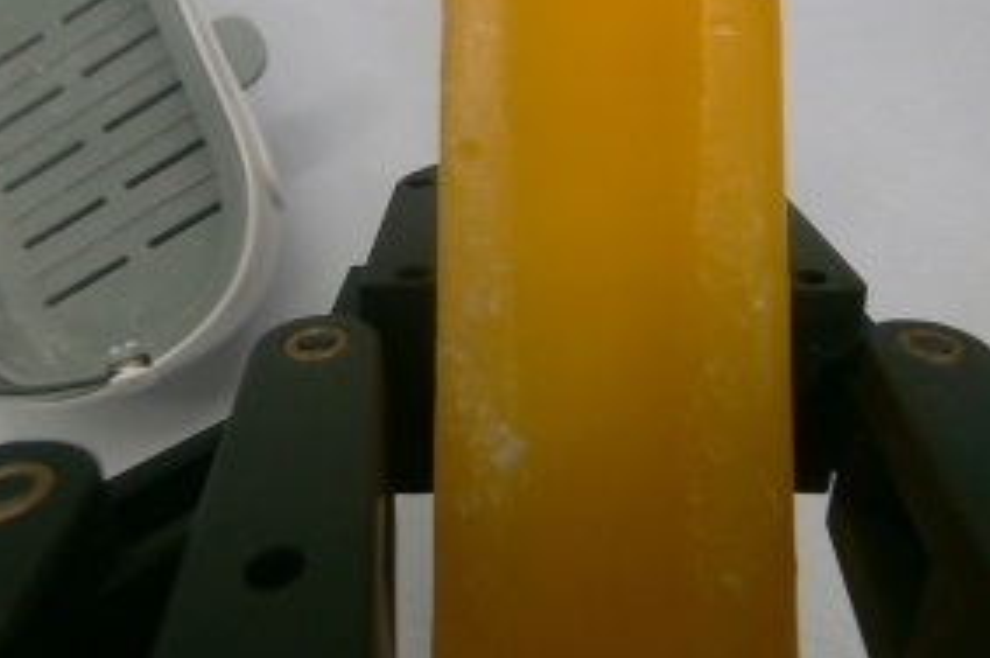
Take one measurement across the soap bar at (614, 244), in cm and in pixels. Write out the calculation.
Real span ≈ 3.3 cm
Endpoints: (439, 244), (785, 244)
Span in pixels = 785 - 439 = 346 px
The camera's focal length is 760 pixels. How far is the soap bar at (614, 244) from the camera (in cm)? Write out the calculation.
Distance = focal length · real span / span in pixels = 760 · 3.3 / 346 = 7.2 cm
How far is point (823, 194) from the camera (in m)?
0.234
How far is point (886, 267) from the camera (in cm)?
22.9
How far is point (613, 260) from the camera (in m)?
0.071
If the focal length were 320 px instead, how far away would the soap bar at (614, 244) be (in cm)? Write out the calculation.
Distance = focal length · real span / span in pixels = 320 · 3.3 / 346 = 3.1 cm
